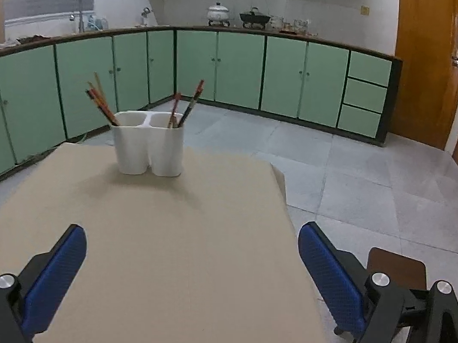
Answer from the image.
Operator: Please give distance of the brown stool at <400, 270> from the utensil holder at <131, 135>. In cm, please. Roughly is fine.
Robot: 90 cm
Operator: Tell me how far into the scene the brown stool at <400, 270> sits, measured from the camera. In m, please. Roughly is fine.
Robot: 0.58 m
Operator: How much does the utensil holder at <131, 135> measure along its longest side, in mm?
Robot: 139 mm
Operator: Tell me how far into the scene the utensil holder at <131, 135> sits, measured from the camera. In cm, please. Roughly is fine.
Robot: 51 cm
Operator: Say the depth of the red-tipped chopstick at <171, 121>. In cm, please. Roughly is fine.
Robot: 50 cm
